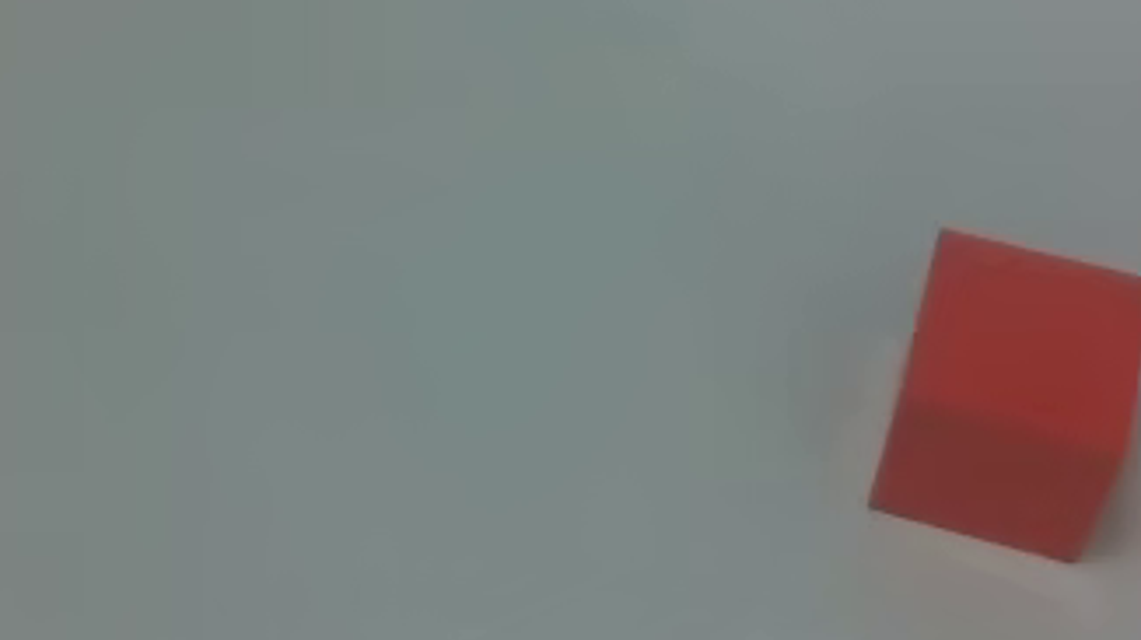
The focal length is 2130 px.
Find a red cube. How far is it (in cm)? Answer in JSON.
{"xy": [1013, 389], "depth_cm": 38.8}
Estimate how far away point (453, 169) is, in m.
0.47
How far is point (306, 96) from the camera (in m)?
0.48
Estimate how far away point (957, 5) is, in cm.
50.7
